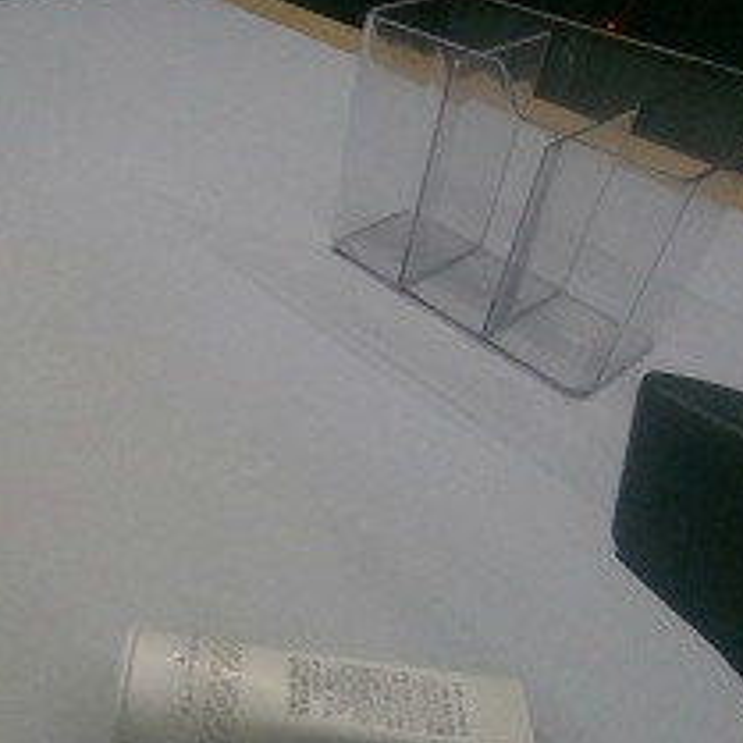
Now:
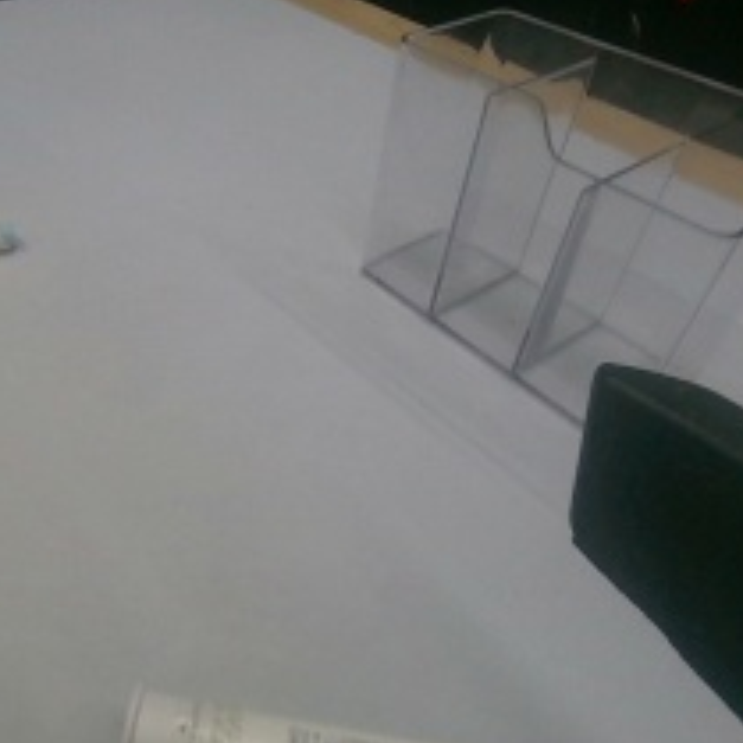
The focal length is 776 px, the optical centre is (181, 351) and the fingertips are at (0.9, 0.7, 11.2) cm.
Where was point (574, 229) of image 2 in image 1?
[539, 187]
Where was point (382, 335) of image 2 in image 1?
[353, 308]
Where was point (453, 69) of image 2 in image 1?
[417, 42]
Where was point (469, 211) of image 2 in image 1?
[433, 193]
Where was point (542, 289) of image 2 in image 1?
[505, 261]
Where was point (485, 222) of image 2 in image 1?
[448, 202]
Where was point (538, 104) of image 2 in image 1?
[500, 71]
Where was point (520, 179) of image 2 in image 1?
[480, 162]
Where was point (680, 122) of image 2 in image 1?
[631, 94]
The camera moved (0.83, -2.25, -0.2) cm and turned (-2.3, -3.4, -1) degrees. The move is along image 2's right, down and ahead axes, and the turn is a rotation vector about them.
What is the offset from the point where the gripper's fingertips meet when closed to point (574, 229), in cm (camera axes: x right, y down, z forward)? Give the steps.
Same point in image 1: (539, 187)
Lens distortion: small
Without the rotation = (539, 187) rotated by (2.3, 3.4, 1) degrees = (603, 156)
Disparity in y = 156 − 229 = -73 px
Pixels from centre = 156 − 351 = -195 px
Depth = (focal length × move down − pixels from centre × move ahead) ÷ disparity = (776 × (-2.25) − (-195) × (-0.2)) ÷ (-73) = (-1746 − 39) ÷ (-73) = -1785 ÷ (-73) = 24.5 cm
Right of the camera = (x − centre x) × depth ÷ focal length = (574 − 181) × 24.5 ÷ 776 = 12.4 cm
Down from the camera = (y − centre y) × depth ÷ focal length = (229 − 351) × 24.5 ÷ 776 = -3.9 cm
From the fingertips = (right, down, depth) − fingertips = (12.4, -3.9, 24.5) − (0.9, 0.7, 11.2) = (11.5, -4.6, 13.3) cm
Is that point where the fingertips would close? no
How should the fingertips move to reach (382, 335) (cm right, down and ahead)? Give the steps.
Same point in image 1: (353, 308)
Lens distortion: small
Without the rotation = (353, 308) rotated by (2.3, 3.4, 1) degrees = (404, 279)
Disparity in y = 279 − 335 = -56 px
Pixels from centre = 279 − 351 = -72 px
Depth = (focal length × move down − pixels from centre × move ahead) ÷ disparity = (776 × (-2.25) − (-72) × (-0.2)) ÷ (-56) = (-1746 − 14.4) ÷ (-56) = -1760.4 ÷ (-56) = 31.4 cm
Right of the camera = (x − centre x) × depth ÷ focal length = (382 − 181) × 31.4 ÷ 776 = 8.1 cm
Down from the camera = (y − centre y) × depth ÷ focal length = (335 − 351) × 31.4 ÷ 776 = -0.6 cm
From the fingertips = (right, down, depth) − fingertips = (8.1, -0.6, 31.4) − (0.9, 0.7, 11.2) = (7.2, -1.3, 20.2) cm
Is that point where the fingertips would close? no
